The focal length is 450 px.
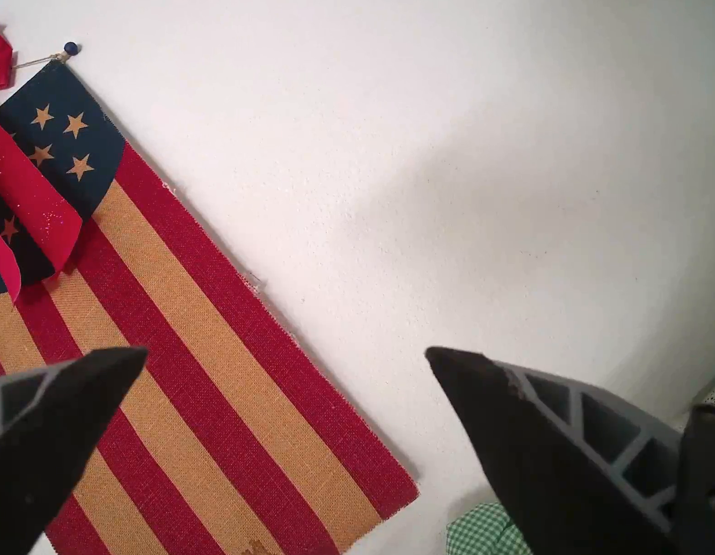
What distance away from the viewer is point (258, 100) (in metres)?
0.522

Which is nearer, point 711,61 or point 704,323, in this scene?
point 704,323

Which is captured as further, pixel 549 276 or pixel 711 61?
pixel 711 61

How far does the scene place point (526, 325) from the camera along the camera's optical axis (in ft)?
1.553

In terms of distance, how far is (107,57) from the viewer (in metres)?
0.536

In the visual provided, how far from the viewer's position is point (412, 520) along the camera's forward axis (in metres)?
0.434

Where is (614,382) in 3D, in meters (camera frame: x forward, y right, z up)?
(0.462, 0.263, -0.108)

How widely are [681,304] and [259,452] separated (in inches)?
18.56

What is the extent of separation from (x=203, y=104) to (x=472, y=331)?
1.361 feet

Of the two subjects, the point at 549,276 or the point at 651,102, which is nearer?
the point at 549,276

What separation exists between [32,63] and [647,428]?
2.543 ft

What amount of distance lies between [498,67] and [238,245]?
1.248 ft

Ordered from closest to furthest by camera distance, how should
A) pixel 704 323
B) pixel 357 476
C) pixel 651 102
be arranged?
1. pixel 357 476
2. pixel 704 323
3. pixel 651 102

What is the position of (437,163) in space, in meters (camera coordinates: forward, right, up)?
(0.507, 0.094, 0.127)

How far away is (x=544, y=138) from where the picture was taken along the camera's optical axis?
0.514 metres

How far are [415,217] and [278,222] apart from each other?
5.97 inches

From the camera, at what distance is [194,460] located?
436 mm

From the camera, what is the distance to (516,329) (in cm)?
47.3

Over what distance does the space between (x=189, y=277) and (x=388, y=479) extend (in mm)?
289

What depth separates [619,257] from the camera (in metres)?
0.488

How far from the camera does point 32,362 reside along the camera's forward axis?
0.448 m

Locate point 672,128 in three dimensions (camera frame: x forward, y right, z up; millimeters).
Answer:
(518, 388, 173)

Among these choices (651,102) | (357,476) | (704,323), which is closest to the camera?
(357,476)
